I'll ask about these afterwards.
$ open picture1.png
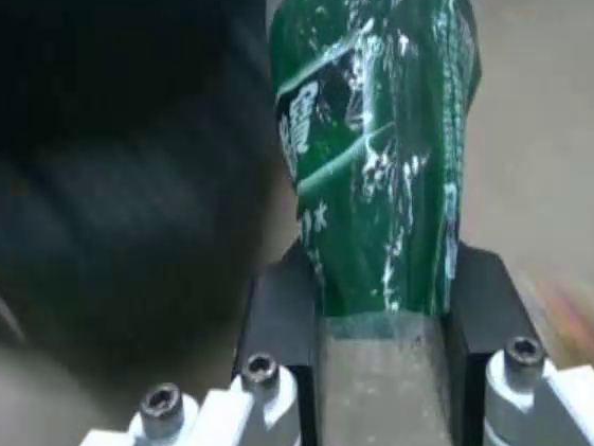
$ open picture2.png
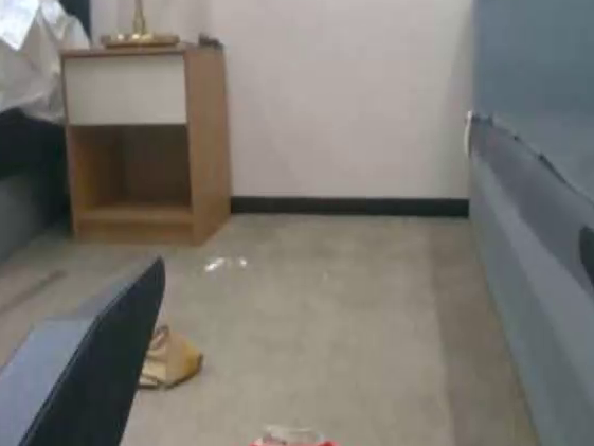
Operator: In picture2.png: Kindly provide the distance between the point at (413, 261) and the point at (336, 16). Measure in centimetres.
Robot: approx. 68.3 centimetres
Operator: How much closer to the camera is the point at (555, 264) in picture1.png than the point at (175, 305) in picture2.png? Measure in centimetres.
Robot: 67.7 centimetres
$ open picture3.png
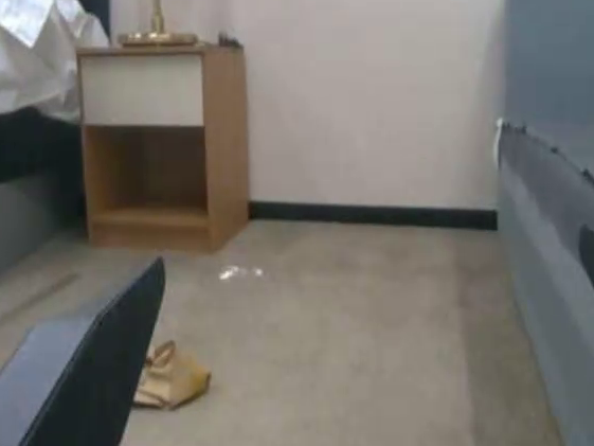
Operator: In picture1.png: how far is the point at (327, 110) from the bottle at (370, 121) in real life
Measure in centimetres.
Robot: approx. 1.0 centimetres
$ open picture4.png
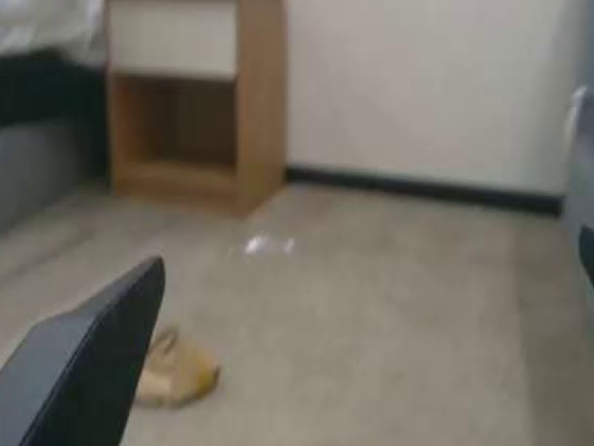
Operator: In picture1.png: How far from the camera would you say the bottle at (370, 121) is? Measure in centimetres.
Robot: approx. 10.6 centimetres
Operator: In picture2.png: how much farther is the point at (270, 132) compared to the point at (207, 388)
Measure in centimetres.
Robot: approx. 89.8 centimetres
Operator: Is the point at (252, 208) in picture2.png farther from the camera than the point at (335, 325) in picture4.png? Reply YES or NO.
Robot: YES
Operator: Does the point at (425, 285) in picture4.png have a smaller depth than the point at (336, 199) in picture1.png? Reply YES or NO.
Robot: NO
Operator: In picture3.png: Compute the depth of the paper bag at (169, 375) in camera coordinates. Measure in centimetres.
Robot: approx. 86.0 centimetres
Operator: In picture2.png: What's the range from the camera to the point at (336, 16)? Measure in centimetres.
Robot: approx. 168.4 centimetres
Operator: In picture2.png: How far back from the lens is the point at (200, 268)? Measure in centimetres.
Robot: approx. 140.0 centimetres
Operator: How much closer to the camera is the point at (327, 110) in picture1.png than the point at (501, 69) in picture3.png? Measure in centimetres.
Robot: 142.3 centimetres
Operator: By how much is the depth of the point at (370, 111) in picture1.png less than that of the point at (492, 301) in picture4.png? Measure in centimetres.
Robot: 88.3 centimetres
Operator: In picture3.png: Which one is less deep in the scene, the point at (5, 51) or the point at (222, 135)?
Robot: the point at (5, 51)
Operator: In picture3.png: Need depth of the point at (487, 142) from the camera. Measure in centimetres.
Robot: approx. 158.1 centimetres
